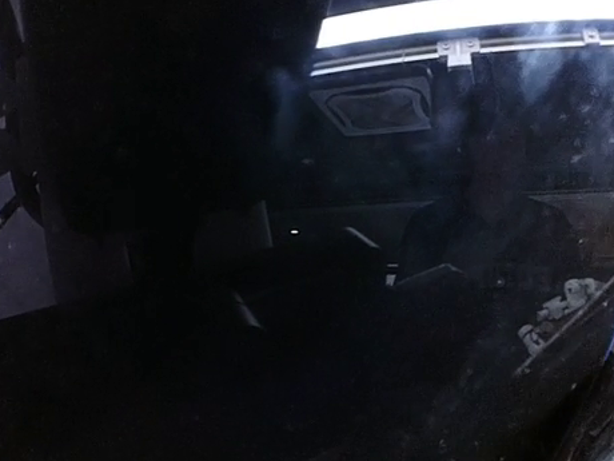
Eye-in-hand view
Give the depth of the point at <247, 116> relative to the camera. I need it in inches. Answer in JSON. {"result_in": 1.6}
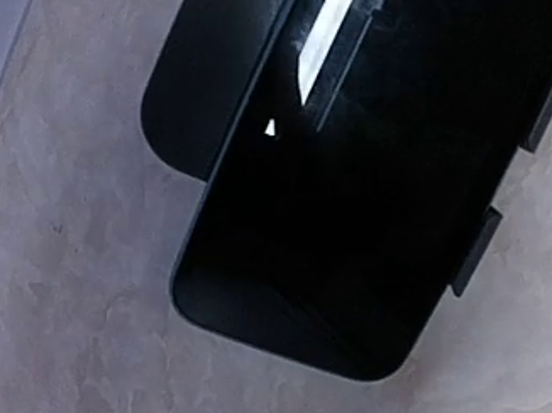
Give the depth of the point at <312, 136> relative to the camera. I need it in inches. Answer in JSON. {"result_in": 5.7}
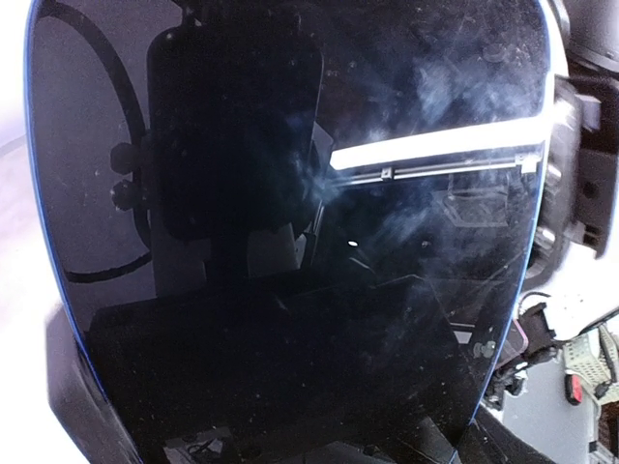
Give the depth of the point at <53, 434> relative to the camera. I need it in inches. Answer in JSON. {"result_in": 7.7}
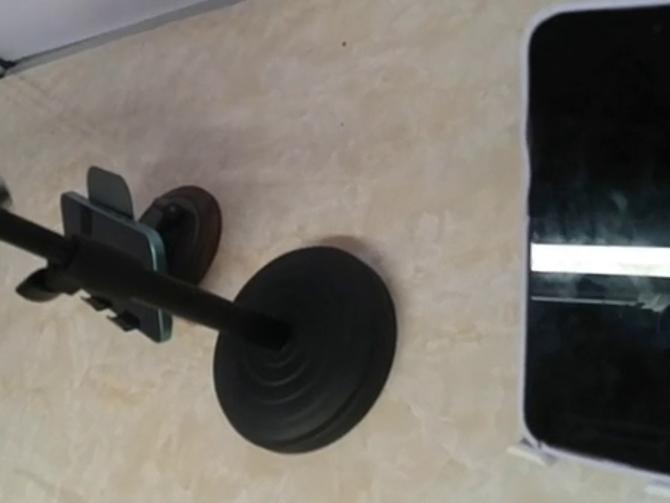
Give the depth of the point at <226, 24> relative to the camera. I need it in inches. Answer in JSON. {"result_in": 23.1}
